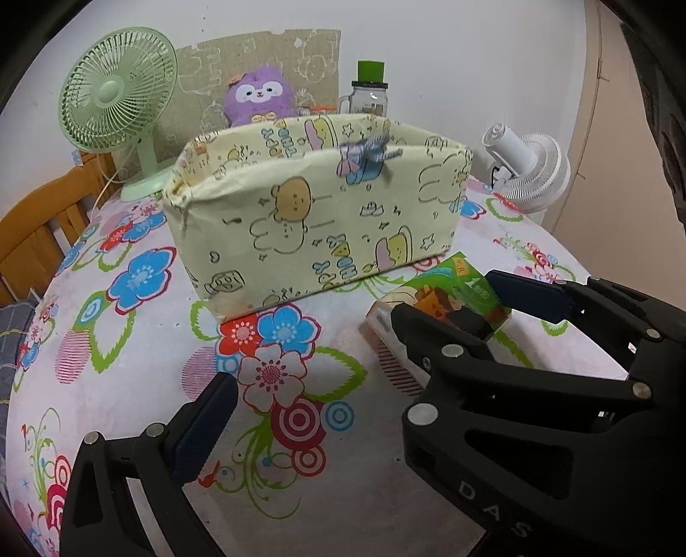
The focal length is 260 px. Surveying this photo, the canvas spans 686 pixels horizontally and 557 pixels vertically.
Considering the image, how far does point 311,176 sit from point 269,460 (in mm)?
141

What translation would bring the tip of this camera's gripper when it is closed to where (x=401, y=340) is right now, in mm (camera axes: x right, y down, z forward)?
(25, -17, -17)

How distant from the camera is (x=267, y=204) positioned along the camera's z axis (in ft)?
0.38

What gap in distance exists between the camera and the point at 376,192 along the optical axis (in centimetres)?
14.0

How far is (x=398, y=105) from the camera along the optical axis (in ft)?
1.76

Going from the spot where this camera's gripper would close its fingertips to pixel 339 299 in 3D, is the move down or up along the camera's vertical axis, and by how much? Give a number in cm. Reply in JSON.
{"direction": "up", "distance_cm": 3.5}

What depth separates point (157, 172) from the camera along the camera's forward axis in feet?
1.20

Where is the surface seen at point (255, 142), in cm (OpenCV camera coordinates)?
(-8.7, -15.2, 21.0)

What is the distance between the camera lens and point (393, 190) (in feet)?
0.47

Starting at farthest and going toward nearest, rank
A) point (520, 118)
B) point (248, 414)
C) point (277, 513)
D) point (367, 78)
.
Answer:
point (520, 118), point (367, 78), point (248, 414), point (277, 513)

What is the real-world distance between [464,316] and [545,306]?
0.148 ft

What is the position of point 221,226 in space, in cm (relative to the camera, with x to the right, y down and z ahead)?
(-5.9, -3.5, 11.1)

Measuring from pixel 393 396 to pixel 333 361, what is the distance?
4.1 cm

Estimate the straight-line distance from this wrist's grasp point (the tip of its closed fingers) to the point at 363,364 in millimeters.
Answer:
24

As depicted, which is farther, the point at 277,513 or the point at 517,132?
the point at 517,132

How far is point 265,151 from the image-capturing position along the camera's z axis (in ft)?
0.72

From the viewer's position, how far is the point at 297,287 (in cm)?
16.8

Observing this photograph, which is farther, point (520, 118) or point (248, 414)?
point (520, 118)

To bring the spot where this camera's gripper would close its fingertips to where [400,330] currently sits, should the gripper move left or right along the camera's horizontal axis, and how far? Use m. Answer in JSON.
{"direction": "right", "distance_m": 0.024}

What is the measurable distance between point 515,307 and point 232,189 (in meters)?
0.15

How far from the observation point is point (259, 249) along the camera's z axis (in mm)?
132

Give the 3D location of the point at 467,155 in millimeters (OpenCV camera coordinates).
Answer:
(85, -101, 149)

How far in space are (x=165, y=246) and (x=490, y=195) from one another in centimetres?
44.1

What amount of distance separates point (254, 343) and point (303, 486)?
92 millimetres

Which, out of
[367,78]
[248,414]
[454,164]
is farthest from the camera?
[367,78]

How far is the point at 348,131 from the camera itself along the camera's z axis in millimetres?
242

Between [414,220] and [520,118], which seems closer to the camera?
[414,220]
